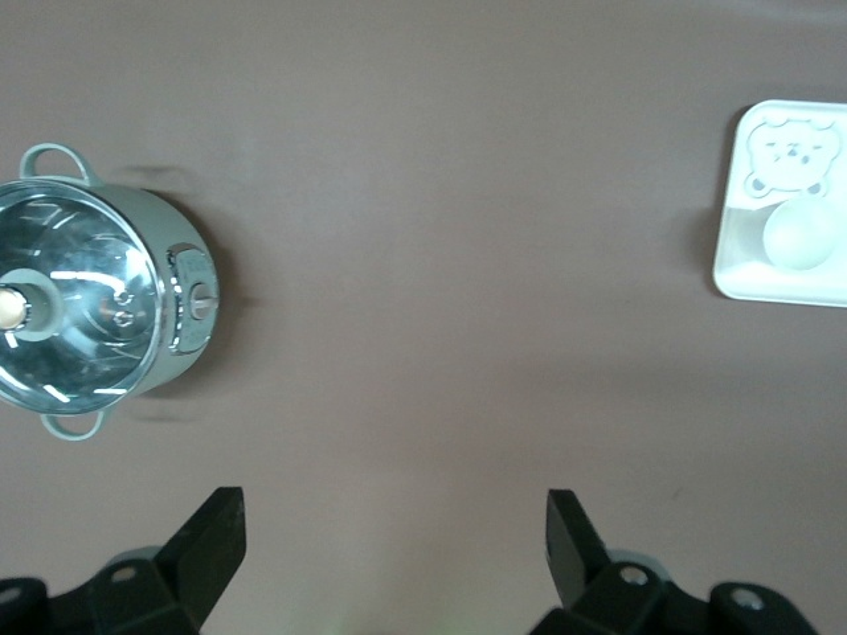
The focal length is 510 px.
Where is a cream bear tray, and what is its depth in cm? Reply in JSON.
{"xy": [784, 224], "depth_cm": 50.5}
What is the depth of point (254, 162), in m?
0.612
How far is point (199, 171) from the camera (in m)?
0.618
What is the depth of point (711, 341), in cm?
61.6
